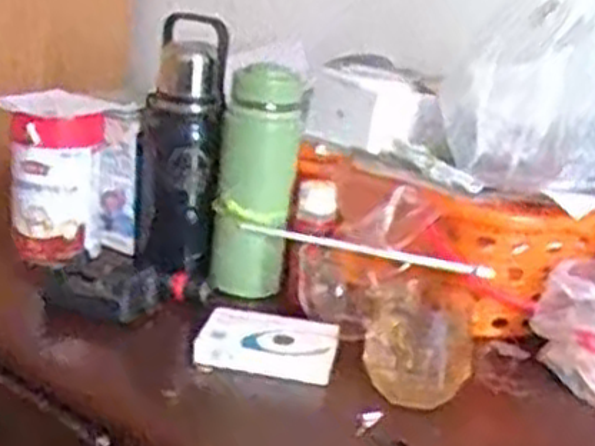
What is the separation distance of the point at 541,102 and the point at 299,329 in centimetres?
30.7

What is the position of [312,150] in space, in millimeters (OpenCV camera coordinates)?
(14, -75, 1005)

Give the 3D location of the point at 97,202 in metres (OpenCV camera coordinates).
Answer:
(-0.227, -0.024, 1.078)

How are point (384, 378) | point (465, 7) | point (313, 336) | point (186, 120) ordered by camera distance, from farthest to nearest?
point (465, 7) > point (186, 120) > point (313, 336) > point (384, 378)

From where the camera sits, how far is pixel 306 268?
3.160 ft

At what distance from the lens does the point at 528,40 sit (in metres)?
0.923

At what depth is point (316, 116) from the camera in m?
1.028

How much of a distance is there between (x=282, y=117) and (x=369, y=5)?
1.654 feet

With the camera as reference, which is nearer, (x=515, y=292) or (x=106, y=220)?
(x=515, y=292)

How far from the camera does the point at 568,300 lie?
3.028 ft

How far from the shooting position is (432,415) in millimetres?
884

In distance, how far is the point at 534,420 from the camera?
0.883 m

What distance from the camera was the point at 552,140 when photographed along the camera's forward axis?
0.922m

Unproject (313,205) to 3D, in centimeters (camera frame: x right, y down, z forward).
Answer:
(1.5, -1.8, 97.0)

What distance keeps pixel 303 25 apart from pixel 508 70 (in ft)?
1.816

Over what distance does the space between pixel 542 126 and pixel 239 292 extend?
1.128 ft

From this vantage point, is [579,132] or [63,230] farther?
[63,230]

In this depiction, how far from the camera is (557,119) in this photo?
3.018 feet

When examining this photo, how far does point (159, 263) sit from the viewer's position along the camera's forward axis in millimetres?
1036

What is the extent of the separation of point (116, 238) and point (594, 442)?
54.2 cm

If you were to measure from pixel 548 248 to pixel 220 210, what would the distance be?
0.317 metres

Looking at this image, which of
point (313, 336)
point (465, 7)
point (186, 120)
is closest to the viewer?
point (313, 336)

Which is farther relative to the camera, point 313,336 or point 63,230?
point 63,230
